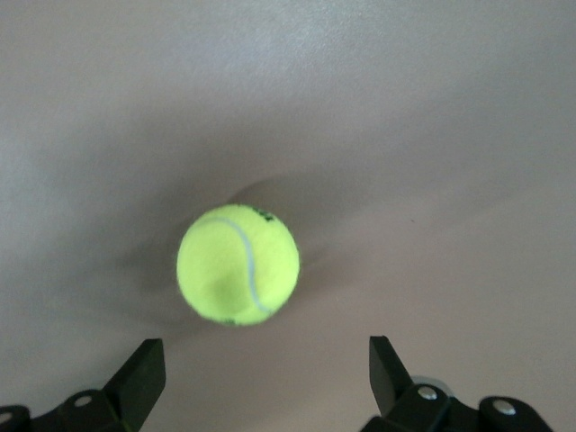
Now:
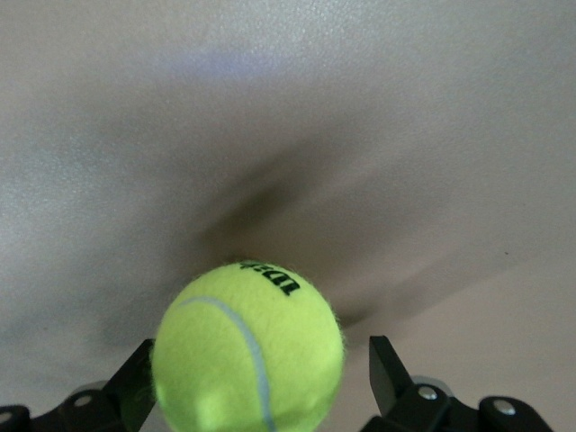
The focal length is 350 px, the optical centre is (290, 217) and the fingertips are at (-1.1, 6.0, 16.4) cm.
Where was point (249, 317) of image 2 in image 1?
[244, 228]
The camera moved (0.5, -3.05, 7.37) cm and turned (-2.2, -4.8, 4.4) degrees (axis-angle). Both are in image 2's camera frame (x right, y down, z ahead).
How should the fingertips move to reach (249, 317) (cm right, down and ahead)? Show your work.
Same point in image 1: (244, 228)
Lens distortion: small
Without the rotation = (244, 228) rotated by (2.2, 4.8, -4.4) degrees = (274, 217)
Shift in y = 217 - 317 = -100 px
Pixels from centre = 217 - 217 = 0 px
Depth = (focal length * move down - pixels from centre * move ahead) / shift = (350 * (-3.05) - 0 * 7.37) / (-100) = (-1067.5 - 0) / (-100) = -1067.5 / (-100) = 10.7 cm
Right of the camera = (x - centre x) * depth / focal length = (249 - 290) * 10.7 / 350 = -1.3 cm
Down from the camera = (y - centre y) * depth / focal length = (317 - 217) * 10.7 / 350 = 3.1 cm
Offset = (right, down, depth) - fingertips = (-1.3, 3.1, 10.7) - (-1.1, 6.0, 16.4) = (-0.2, -2.9, -5.7) cm
Would closing now pinch that exact spot? no
